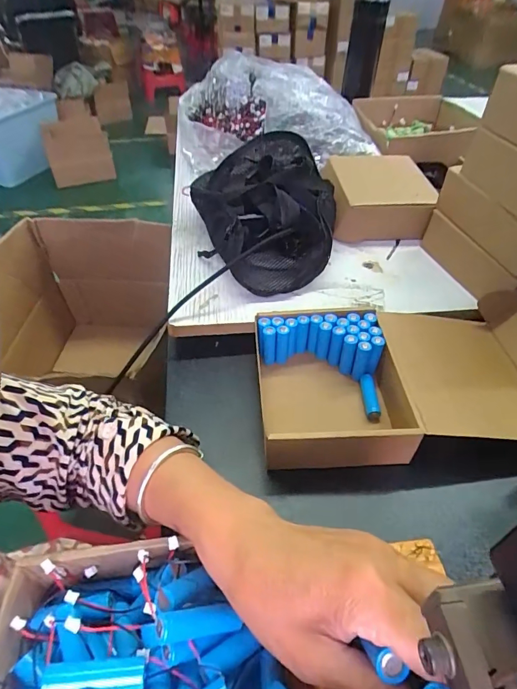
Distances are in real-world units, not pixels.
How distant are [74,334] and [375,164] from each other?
67.2cm

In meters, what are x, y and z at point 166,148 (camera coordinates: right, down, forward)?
(-0.575, -1.220, 2.533)

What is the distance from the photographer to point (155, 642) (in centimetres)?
22.2

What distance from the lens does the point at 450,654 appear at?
0.413 ft

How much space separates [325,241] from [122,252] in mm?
399

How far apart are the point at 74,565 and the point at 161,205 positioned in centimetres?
220.4

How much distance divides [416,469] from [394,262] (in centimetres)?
29.6

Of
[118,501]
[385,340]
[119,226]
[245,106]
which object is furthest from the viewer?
[245,106]

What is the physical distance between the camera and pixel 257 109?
0.781 meters

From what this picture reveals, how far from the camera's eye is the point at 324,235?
50.0cm

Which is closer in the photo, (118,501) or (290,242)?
(118,501)

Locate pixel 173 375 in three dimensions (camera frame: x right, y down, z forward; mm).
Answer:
(-94, 35, 452)

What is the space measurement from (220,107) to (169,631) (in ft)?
2.945

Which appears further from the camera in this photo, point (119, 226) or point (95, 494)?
point (119, 226)

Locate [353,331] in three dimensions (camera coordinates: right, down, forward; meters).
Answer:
(0.100, -0.014, 0.429)

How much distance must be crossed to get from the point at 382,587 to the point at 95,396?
259 millimetres

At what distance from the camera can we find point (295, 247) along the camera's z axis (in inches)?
20.53

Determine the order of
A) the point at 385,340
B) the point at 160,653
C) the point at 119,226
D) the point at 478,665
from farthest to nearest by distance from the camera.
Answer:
the point at 119,226 > the point at 385,340 > the point at 160,653 > the point at 478,665

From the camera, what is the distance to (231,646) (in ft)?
0.745

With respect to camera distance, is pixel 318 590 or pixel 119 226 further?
pixel 119 226

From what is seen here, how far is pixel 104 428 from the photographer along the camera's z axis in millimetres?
308

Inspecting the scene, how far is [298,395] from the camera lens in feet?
1.434

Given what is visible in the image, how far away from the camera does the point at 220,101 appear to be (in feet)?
2.853
